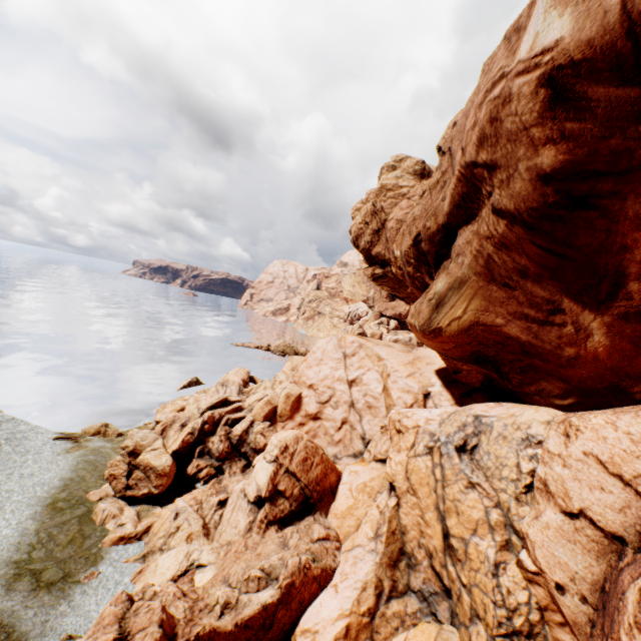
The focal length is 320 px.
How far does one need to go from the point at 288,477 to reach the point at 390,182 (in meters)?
45.3

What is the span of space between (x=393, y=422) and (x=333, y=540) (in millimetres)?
5530

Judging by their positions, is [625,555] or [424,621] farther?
[424,621]

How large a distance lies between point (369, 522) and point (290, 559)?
3495mm

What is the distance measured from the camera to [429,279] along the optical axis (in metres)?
16.3

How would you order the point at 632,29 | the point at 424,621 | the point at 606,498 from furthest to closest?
the point at 424,621 > the point at 606,498 > the point at 632,29

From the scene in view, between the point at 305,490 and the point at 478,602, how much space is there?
7348 mm

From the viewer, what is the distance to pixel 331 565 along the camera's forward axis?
1245cm

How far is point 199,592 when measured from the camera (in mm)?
11141

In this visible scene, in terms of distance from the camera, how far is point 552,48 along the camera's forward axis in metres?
7.41

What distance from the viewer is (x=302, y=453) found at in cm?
1506

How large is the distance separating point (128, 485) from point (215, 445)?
474cm

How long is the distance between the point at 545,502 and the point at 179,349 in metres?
52.0

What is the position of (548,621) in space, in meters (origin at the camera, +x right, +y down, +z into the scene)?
(6.14, 8.11, 8.64)

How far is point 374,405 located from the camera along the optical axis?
18.3 metres

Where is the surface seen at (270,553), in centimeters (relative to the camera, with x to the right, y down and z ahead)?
(-191, 895, 1232)

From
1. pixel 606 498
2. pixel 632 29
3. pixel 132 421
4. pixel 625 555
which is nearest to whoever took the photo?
pixel 632 29

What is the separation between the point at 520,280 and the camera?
1005 centimetres

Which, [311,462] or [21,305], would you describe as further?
[21,305]

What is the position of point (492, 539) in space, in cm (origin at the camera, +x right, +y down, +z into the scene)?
(517, 658, 964)

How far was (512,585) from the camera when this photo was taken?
9.09 metres

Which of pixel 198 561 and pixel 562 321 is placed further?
pixel 198 561

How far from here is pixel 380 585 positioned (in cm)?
1176
